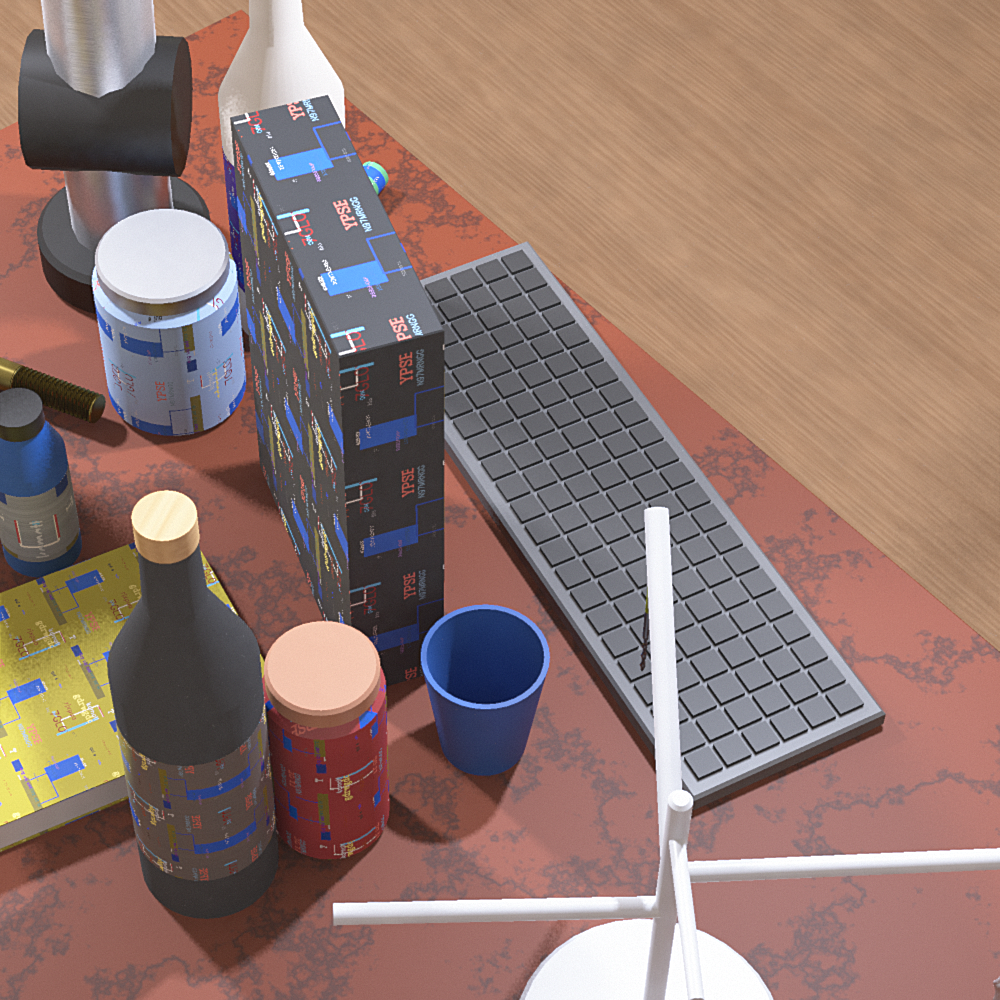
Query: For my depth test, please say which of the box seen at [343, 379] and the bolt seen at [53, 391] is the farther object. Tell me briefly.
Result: The bolt is deeper.
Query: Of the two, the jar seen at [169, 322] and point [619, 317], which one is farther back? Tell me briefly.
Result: Point [619, 317] is deeper.
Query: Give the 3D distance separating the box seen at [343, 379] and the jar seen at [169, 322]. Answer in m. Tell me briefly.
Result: approx 0.28 meters
